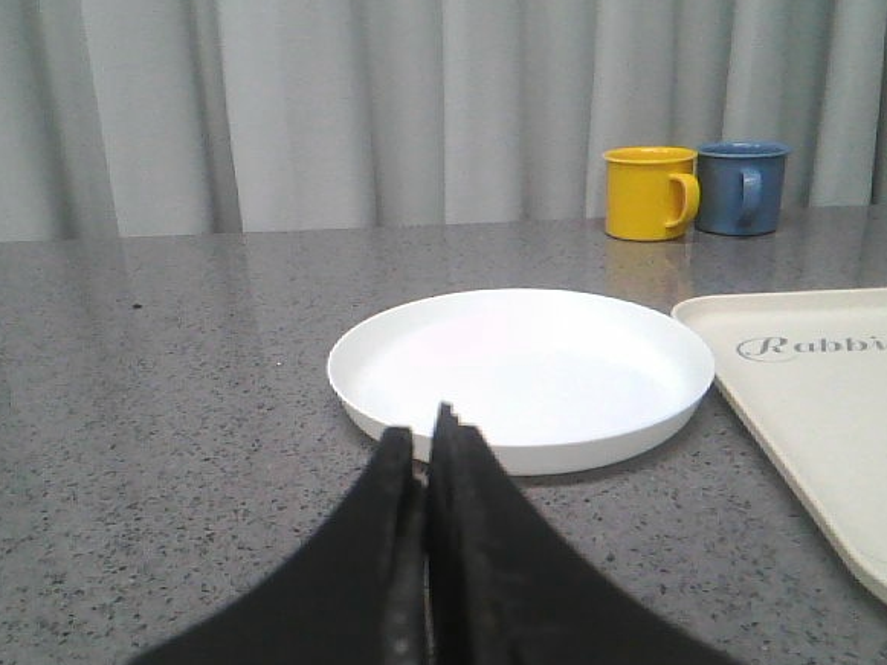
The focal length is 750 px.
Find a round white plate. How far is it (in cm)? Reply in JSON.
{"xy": [521, 377], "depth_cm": 38.9}
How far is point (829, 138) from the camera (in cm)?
68.9
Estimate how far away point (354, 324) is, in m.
0.481
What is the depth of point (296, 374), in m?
0.410
